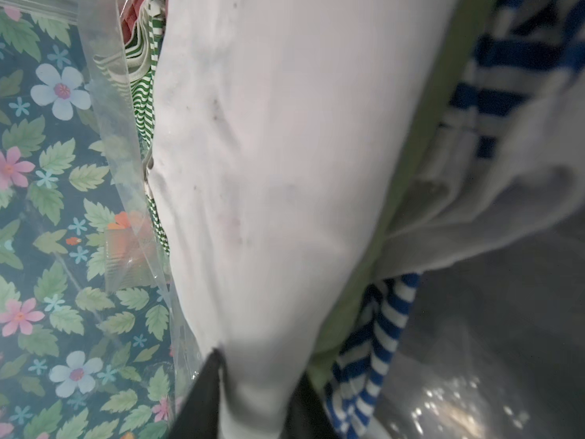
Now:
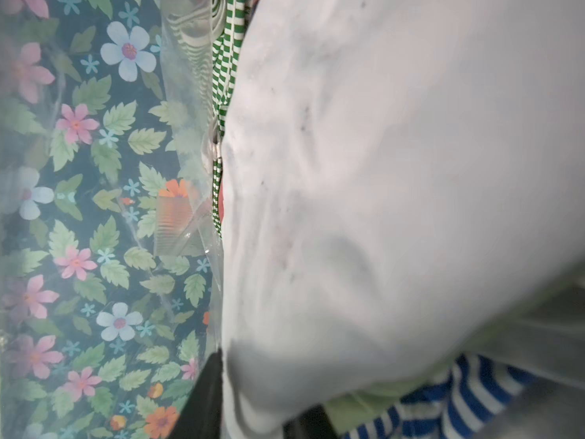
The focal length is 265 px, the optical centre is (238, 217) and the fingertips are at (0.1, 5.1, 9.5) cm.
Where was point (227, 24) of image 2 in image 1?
[152, 61]
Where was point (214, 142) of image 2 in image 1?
[149, 169]
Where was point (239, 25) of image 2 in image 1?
[156, 61]
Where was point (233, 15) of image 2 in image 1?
[154, 53]
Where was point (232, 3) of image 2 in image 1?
[152, 43]
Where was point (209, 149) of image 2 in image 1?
[145, 176]
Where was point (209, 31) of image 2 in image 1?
[137, 68]
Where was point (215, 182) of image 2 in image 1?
[152, 208]
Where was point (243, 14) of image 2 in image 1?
[157, 51]
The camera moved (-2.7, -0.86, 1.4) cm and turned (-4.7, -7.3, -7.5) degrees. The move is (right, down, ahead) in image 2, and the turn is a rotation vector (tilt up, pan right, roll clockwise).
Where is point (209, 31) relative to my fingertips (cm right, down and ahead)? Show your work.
Same point in image 1: (137, 68)
Lens distortion: small, but non-square pixels can throw off triangulation
Depth by eye ≈ 24.2 cm
Right of the camera ≈ -2.7 cm
Down from the camera ≈ -15.8 cm
From the fingertips = (right, down, depth) - fingertips = (-2.7, -15.8, 24.2) - (0.1, 5.1, 9.5) = (-2.8, -20.9, 14.7) cm
Would the fingertips close on that exact spot? no
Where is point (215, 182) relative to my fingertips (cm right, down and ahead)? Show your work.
Same point in image 1: (152, 208)
Lens distortion: small
Without the rotation = (152, 208) rotated by (4.7, 7.3, 7.5) degrees = (191, 178)
Parallax in x = 191 - 215 = -24 px
Pixels from centre = 191 - 238 = -47 px
Depth = (focal length * move right - pixels from centre * move ahead) / parallax = (265 * (-2.7) - (-47) * 1.4) / (-24) = (-715.5 - (-65.8)) / (-24) = -649.7 / (-24) = 27.1 cm
Right of the camera ≈ -2.4 cm
Down from the camera ≈ -3.3 cm
From the fingertips = (right, down, depth) - fingertips = (-2.4, -3.3, 27.1) - (0.1, 5.1, 9.5) = (-2.5, -8.4, 17.6) cm
Would the fingertips close on that exact spot? no
